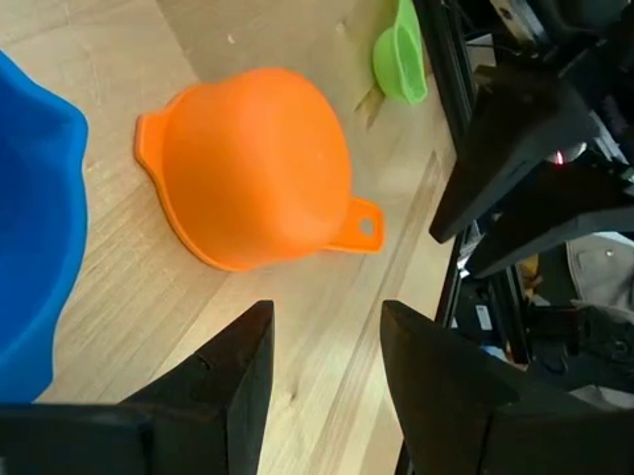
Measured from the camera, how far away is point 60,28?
0.114 m

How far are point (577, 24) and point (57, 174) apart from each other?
22.9cm

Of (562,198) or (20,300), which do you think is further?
(562,198)

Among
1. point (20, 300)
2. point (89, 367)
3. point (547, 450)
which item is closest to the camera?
point (547, 450)

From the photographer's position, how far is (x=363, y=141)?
273 millimetres

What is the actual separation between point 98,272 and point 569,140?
0.647ft

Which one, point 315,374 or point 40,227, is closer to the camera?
point 40,227

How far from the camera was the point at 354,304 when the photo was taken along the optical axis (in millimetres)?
240

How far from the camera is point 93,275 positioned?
116 mm

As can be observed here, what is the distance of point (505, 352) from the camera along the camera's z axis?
0.594m

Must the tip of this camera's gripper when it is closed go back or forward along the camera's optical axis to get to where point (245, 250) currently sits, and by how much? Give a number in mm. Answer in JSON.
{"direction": "forward", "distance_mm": 34}

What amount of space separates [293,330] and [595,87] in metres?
0.167

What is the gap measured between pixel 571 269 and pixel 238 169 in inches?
46.76

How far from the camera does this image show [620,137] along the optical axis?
0.611 ft

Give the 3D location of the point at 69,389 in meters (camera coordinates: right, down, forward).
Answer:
(-0.066, 0.041, 0.108)

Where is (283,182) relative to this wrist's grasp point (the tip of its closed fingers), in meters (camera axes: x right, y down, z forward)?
(-0.013, -0.037, 0.020)

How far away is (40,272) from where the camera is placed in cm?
7.4

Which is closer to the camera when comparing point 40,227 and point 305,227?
point 40,227

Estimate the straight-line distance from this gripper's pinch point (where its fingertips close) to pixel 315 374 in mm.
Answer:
101

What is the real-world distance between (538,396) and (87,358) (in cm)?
10.7

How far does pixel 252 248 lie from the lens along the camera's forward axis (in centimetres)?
14.2

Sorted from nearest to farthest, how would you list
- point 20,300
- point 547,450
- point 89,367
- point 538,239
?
point 547,450
point 20,300
point 89,367
point 538,239

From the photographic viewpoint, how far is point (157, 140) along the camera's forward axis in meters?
0.137

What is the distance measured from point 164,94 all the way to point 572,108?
16.6 cm

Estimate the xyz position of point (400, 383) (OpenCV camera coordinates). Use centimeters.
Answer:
(1.7, 3.1, 9.1)

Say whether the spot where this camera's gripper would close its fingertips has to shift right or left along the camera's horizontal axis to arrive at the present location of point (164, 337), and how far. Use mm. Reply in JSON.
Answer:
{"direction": "left", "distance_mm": 52}

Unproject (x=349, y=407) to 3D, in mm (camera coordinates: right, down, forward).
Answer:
(16, 87, 220)
